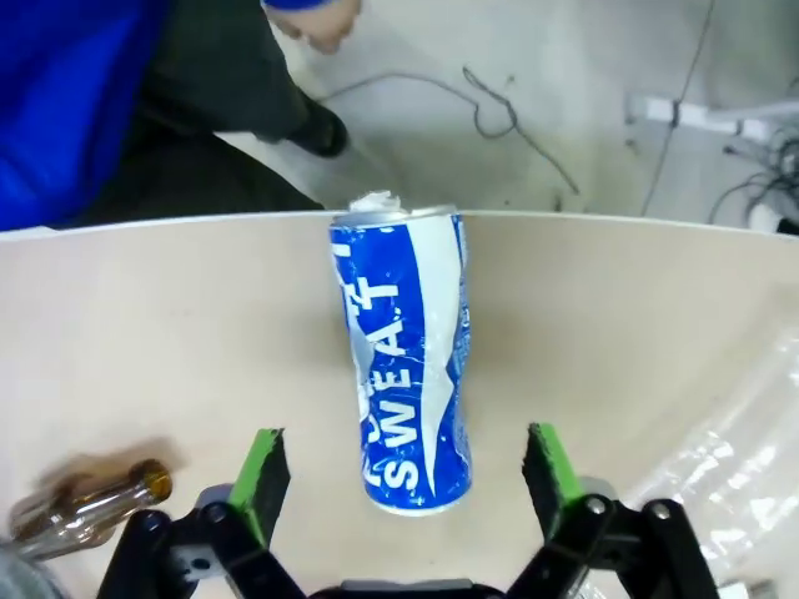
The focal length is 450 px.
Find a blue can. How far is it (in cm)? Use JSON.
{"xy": [401, 261], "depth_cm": 15.7}
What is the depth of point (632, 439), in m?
0.222
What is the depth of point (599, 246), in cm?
19.7
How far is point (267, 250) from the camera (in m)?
0.208
